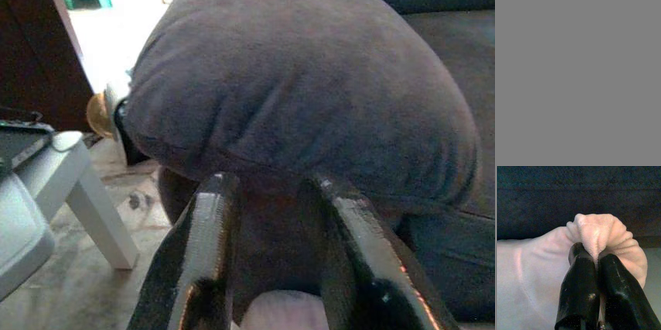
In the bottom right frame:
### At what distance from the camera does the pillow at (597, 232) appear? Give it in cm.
9.0

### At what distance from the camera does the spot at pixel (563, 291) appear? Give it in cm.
6.0

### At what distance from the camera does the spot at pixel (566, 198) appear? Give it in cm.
12.0

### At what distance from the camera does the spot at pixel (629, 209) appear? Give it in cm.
13.0

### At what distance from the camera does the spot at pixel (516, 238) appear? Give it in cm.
17.5

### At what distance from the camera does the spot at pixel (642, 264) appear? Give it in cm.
11.8

